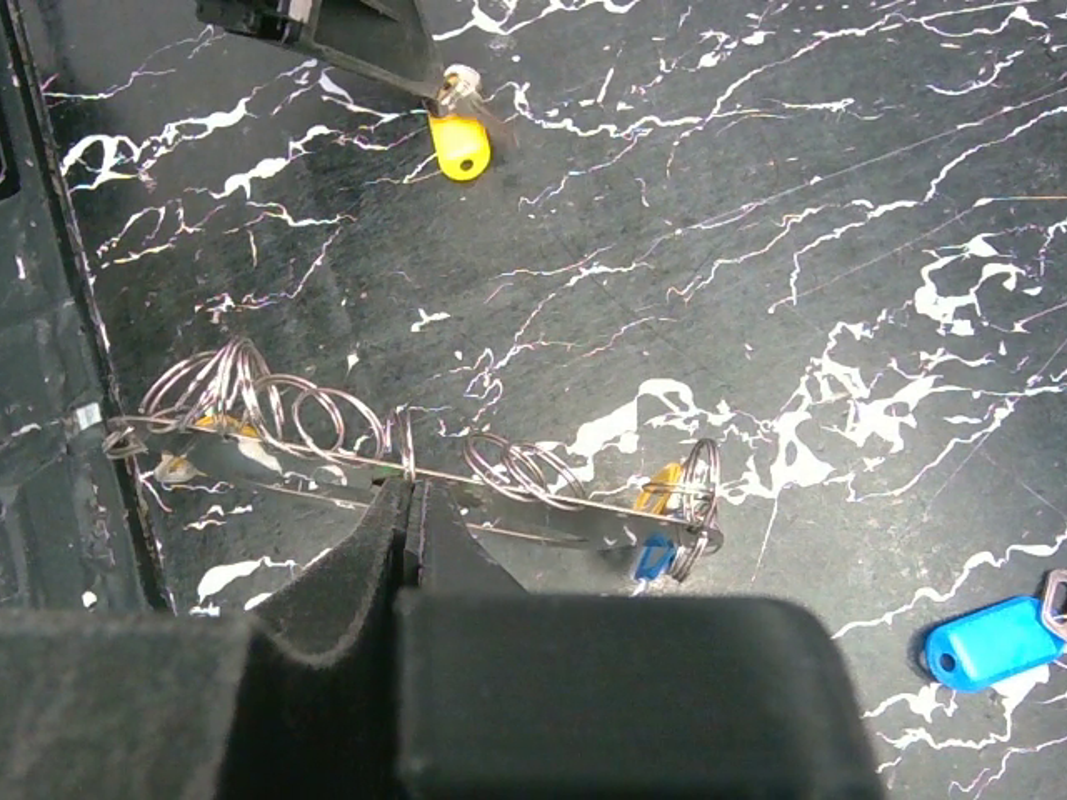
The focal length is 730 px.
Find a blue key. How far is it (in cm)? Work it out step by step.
Pixel: (997, 642)
Edge pixels: (929, 669), (1043, 625)
Size in the image = √((1043 - 929)² + (669 - 625)²) = 122 px
Actual size ≈ 4.2 cm
Depth = focal length × actual size / size in the image = 730 × 4.2 / 122 = 25.1 cm
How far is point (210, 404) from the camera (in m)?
0.290
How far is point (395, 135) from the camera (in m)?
0.312
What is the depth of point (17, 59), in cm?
34.2
